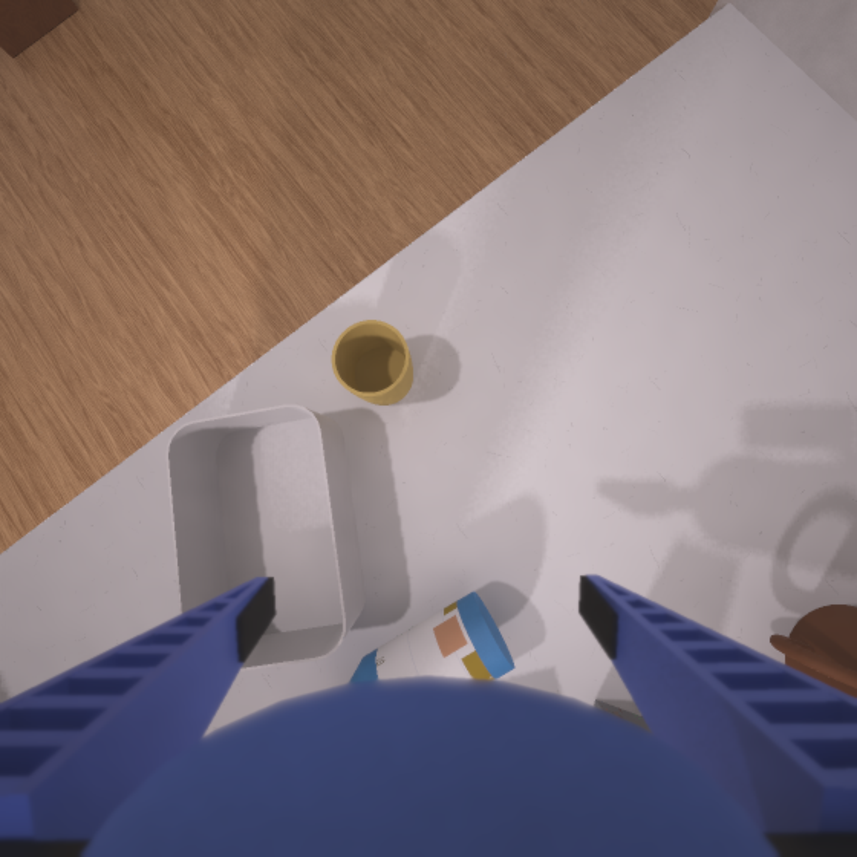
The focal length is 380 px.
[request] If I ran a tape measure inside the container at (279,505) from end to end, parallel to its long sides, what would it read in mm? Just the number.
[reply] 180
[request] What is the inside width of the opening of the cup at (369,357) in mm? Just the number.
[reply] 54
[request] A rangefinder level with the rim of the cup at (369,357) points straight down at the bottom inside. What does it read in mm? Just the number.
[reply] 51
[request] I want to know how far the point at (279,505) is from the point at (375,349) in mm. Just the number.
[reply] 163
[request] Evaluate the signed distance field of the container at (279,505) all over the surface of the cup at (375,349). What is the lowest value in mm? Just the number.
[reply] 30
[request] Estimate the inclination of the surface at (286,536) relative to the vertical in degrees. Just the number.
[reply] 90
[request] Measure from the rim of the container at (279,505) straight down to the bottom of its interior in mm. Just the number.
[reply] 59
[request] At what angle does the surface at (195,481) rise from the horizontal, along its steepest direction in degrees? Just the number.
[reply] 90
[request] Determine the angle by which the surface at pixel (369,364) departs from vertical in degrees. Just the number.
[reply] 89
